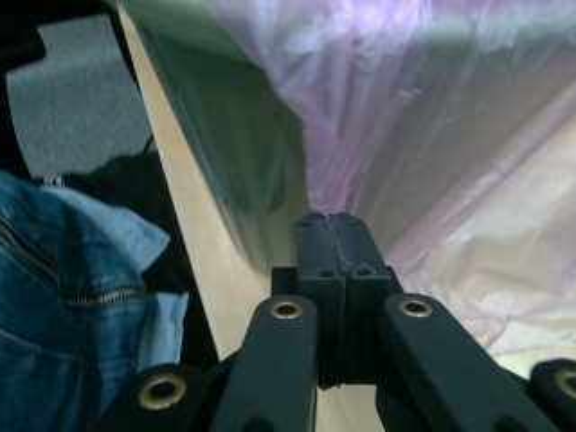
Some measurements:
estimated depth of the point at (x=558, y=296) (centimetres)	21.3
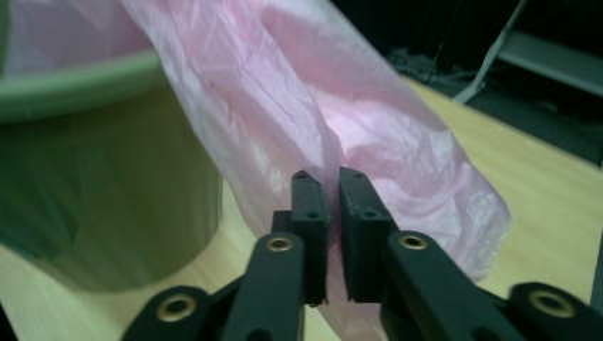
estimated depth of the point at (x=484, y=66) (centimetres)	175.7
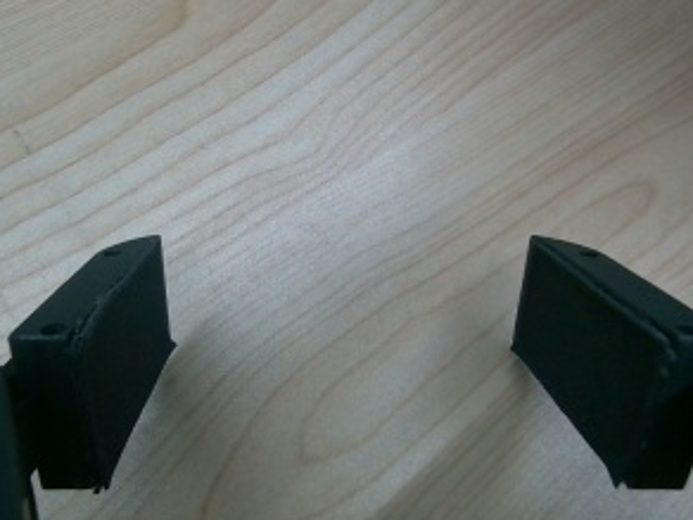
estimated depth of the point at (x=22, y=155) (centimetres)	12.5
